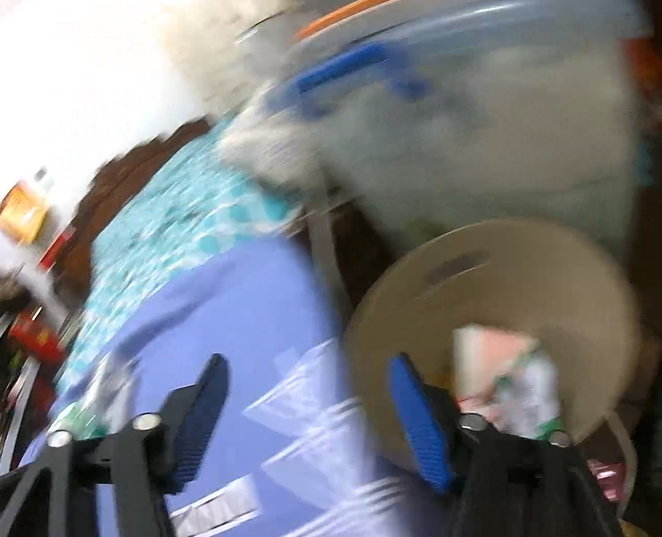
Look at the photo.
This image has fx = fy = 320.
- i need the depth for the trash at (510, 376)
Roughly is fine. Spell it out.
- eleven inches
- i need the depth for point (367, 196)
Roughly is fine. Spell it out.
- eighteen inches
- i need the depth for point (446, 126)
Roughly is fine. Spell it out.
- ten inches
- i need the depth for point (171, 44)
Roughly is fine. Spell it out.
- sixty-six inches
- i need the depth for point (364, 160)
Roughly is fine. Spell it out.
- fifteen inches
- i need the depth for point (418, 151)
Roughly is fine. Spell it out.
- twelve inches
